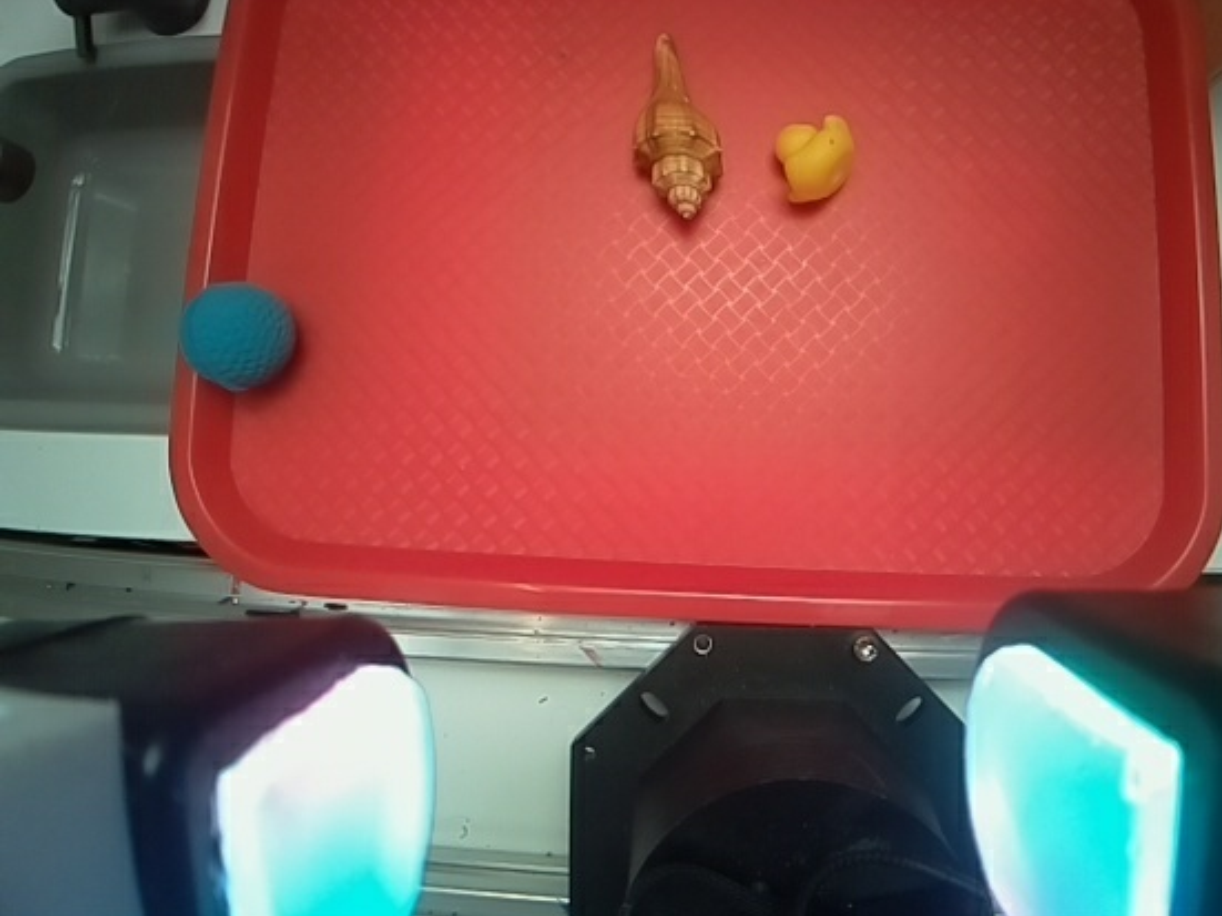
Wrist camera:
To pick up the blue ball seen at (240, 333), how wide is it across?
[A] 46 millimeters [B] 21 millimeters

A

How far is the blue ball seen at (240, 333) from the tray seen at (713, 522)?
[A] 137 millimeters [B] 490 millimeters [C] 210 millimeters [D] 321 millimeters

C

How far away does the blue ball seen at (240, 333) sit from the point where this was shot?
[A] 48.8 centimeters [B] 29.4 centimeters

B

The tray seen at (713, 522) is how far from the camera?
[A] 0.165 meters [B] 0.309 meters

B

